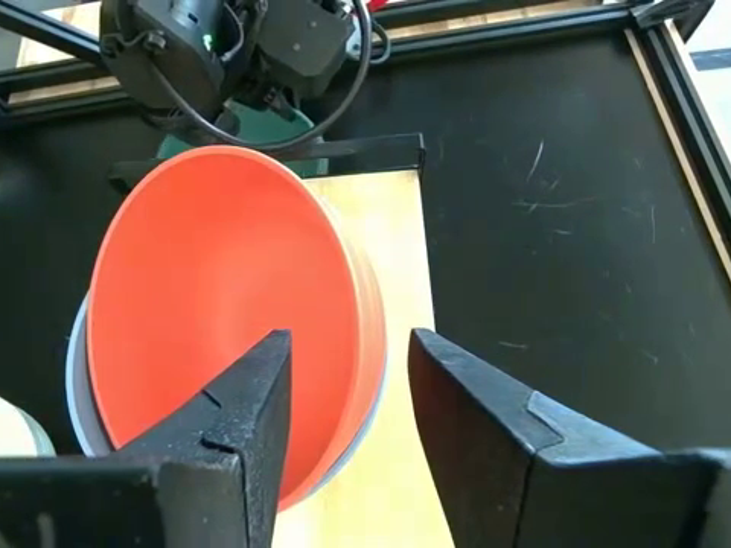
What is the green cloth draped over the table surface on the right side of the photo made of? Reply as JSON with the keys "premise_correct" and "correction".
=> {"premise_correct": false, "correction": "There is no green cloth on the right; the surface there is bare, black and scratched."}
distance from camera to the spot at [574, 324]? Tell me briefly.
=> Around 44.4 centimeters.
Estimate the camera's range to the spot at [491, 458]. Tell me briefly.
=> Approximately 7.4 centimeters.
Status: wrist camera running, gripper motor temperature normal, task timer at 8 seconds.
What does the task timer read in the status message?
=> The task timer reads 8 seconds.
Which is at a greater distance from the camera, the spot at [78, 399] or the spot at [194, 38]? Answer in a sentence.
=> The spot at [194, 38] is farther.
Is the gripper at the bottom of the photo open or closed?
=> It is open.
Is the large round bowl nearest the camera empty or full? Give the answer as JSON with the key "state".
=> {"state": "empty"}
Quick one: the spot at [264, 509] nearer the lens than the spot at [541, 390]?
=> yes
